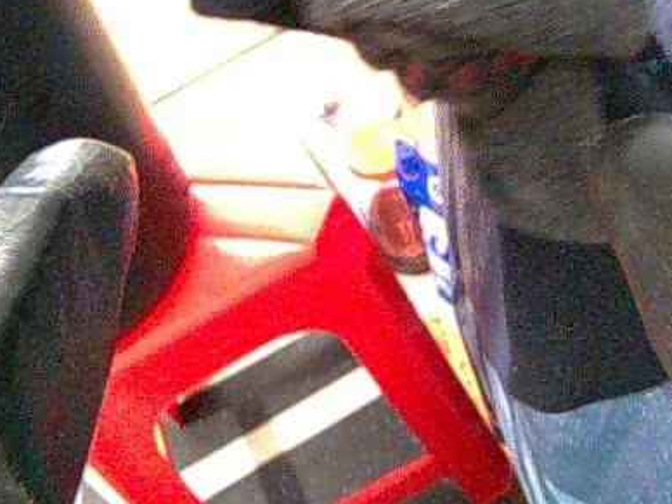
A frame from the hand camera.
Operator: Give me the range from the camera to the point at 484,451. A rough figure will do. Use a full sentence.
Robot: The point at 484,451 is at a depth of 71 cm.
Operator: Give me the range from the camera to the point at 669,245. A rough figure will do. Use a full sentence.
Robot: The point at 669,245 is at a depth of 8 cm.
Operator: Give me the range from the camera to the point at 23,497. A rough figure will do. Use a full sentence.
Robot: The point at 23,497 is at a depth of 6 cm.
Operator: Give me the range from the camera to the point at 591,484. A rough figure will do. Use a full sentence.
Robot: The point at 591,484 is at a depth of 36 cm.
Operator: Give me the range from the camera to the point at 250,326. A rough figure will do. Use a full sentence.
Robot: The point at 250,326 is at a depth of 47 cm.
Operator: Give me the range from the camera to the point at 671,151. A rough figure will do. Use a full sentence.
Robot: The point at 671,151 is at a depth of 8 cm.
